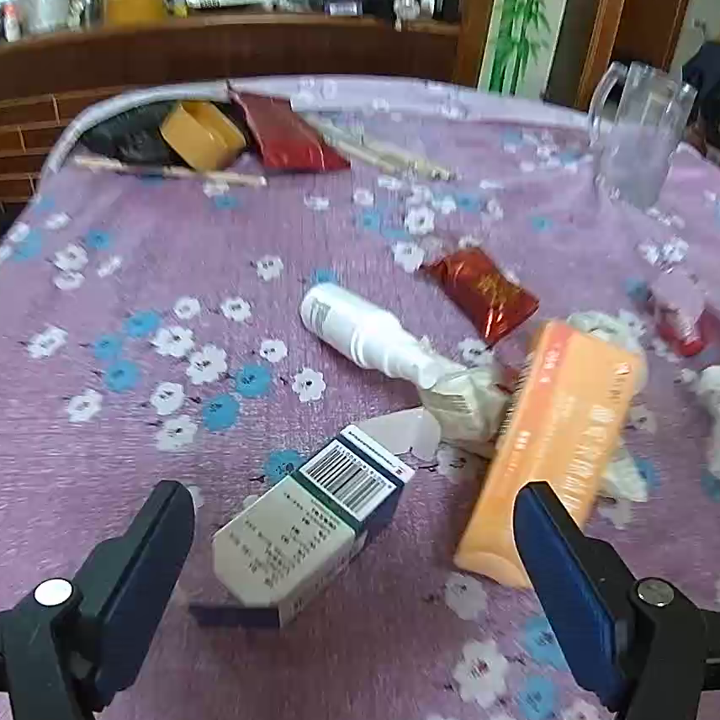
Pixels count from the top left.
Operator: If the red foil wrapper located at column 486, row 294 were mistakenly moved to exactly where the small red-and-white wrapper located at column 684, row 311 is, would it shift to the right or left?
Robot: Right
Operator: If this photo were mirrored horizontally, which would appear on the left, the red foil wrapper located at column 486, row 294 or the white bottle located at column 364, row 336?
Robot: The red foil wrapper
